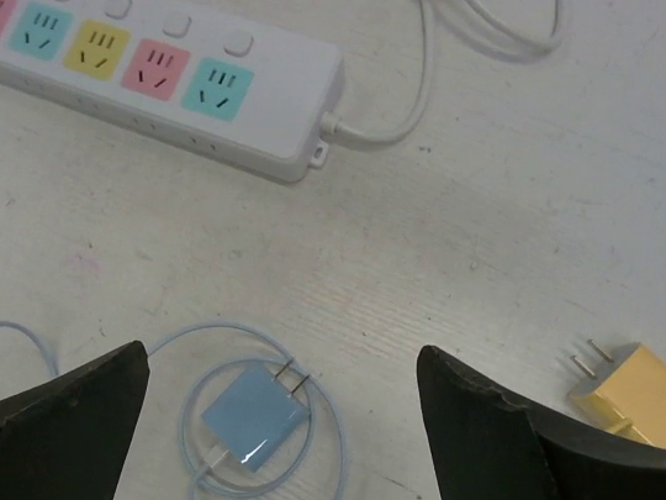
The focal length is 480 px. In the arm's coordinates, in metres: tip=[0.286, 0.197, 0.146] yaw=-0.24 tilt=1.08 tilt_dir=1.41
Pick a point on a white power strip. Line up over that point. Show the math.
White power strip: pixel (233, 89)
Going straight down, the gripper lands at: (321, 374)
Error right in the picture ≈ -0.049 m
Error up in the picture ≈ 0.161 m
Picture right, in the arm's axes = (cos(yaw), sin(yaw)) = (cos(-0.24), sin(-0.24)) = (0.971, -0.238)
Picture up, in the arm's axes = (-sin(yaw), cos(yaw)) = (0.238, 0.971)
Move = error right × picture right + error up × picture up = -0.049 × (0.971, -0.238) + 0.161 × (0.238, 0.971) = (-0.009, 0.168) m
New position = tip + move = (0.286, 0.197) + (-0.009, 0.168) = (0.277, 0.365) m
Distance to move = √((-0.009)² + 0.168²) = 0.168 m
Lined up to begin with (within 0.02 m)? 0.168 ≥ 0.02, so no
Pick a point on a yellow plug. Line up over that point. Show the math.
Yellow plug: pixel (630, 395)
Going straight down, the gripper lands at: (321, 374)
Error right in the picture ≈ 0.153 m
Error up in the picture ≈ -0.011 m
Picture right, in the arm's axes = (cos(yaw), sin(yaw)) = (cos(-0.24), sin(-0.24)) = (0.971, -0.238)
Picture up, in the arm's axes = (-sin(yaw), cos(yaw)) = (0.238, 0.971)
Move = error right × picture right + error up × picture up = 0.153 × (0.971, -0.238) + (-0.011) × (0.238, 0.971) = (0.146, -0.047) m
New position = tip + move = (0.286, 0.197) + (0.146, -0.047) = (0.432, 0.150) m
Distance to move = √(0.146² + (-0.047)²) = 0.153 m
Lined up to begin with (within 0.02 m)? 0.153 ≥ 0.02, so no
